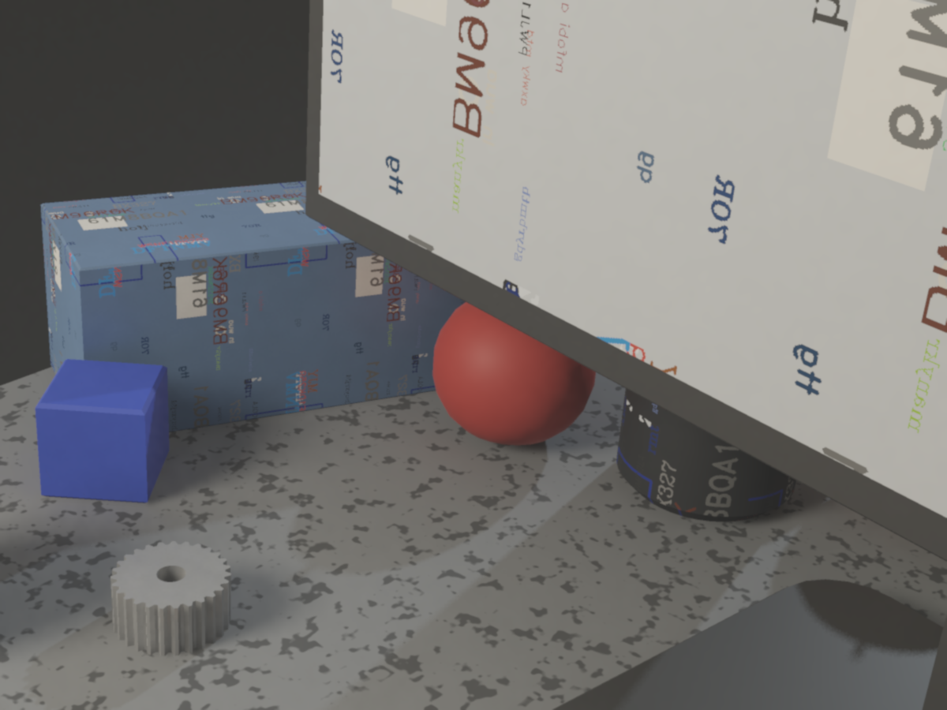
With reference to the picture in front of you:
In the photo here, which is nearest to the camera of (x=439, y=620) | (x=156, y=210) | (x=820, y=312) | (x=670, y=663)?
(x=820, y=312)

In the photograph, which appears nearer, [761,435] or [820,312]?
[820,312]

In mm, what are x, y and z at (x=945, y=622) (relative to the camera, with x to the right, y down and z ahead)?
(119, 68, 362)

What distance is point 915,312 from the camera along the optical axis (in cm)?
33.6

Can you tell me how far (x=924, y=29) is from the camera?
317mm

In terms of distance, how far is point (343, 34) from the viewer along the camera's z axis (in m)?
0.483

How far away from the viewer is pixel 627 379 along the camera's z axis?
417mm

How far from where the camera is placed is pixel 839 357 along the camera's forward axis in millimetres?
356

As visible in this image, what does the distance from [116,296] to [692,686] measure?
0.250 meters

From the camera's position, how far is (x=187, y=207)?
57.5cm

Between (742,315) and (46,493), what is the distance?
0.866 feet

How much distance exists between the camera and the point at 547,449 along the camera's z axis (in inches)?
22.29

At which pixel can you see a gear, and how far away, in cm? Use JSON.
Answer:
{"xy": [171, 598], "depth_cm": 43.1}

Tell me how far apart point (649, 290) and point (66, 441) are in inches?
8.62

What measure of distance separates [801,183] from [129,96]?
11.736ft

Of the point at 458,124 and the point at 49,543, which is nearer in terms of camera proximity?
the point at 458,124

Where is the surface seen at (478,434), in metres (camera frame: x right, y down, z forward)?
(0.002, 0.031, 0.553)

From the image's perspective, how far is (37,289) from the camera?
8.514 ft
